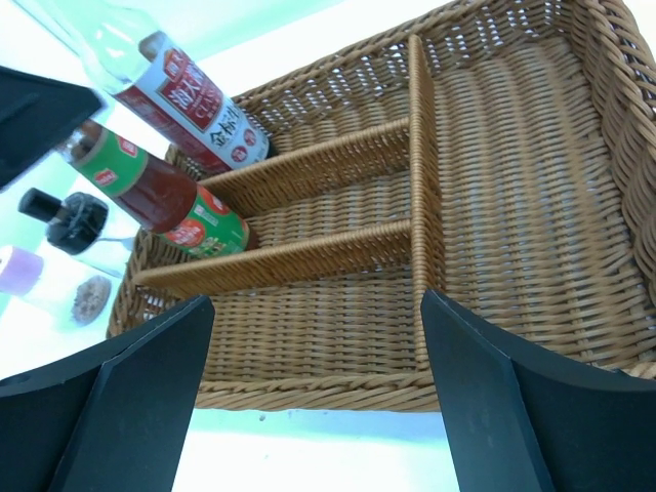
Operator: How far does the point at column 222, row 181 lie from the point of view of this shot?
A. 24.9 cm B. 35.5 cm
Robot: B
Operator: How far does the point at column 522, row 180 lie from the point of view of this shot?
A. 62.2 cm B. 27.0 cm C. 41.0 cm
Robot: B
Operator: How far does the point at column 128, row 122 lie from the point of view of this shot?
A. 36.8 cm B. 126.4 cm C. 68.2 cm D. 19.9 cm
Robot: C
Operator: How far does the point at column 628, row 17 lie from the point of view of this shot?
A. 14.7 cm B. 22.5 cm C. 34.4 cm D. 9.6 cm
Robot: B
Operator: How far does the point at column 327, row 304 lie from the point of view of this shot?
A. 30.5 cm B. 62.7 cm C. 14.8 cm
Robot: A
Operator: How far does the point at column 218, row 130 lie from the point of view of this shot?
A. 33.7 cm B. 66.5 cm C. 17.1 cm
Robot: A
